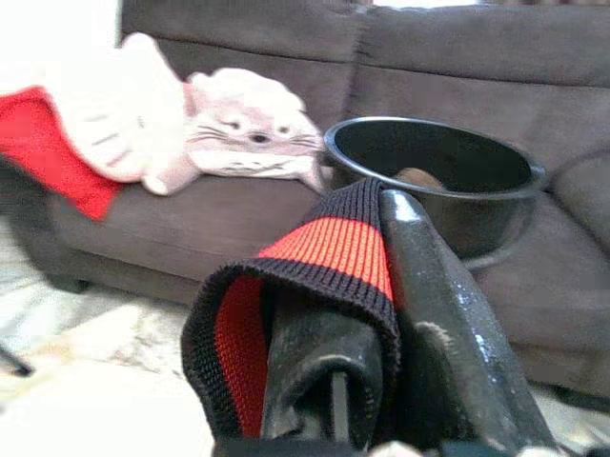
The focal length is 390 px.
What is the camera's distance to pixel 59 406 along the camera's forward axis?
896 mm

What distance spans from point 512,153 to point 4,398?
3.878ft

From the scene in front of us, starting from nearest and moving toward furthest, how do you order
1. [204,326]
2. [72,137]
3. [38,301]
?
[204,326] → [72,137] → [38,301]

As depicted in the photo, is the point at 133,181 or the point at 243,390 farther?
the point at 133,181

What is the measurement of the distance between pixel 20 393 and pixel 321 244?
1156 millimetres

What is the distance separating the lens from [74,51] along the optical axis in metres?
0.837

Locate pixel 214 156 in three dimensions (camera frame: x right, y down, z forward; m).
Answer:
(-0.225, -0.171, 0.951)

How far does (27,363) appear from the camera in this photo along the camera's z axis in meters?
0.982

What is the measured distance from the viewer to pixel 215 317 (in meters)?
0.067

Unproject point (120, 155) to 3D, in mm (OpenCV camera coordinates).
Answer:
(-422, -159, 873)

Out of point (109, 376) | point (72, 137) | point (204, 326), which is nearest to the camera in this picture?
point (204, 326)

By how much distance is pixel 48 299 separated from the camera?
118.3 centimetres

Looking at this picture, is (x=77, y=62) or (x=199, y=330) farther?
(x=77, y=62)

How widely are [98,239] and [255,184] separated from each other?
0.423 metres

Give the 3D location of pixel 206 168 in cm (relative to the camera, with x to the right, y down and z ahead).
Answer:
(-25.0, -14.5, 96.6)

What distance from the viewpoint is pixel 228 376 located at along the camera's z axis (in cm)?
6.8

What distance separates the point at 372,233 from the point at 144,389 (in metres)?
1.054

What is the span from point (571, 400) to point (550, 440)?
118.3 cm

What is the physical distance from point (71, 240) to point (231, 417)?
1.110m

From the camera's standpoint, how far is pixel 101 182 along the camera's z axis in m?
0.910

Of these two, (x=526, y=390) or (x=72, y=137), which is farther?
(x=72, y=137)

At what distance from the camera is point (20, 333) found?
106.0 centimetres

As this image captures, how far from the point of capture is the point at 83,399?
0.915 m
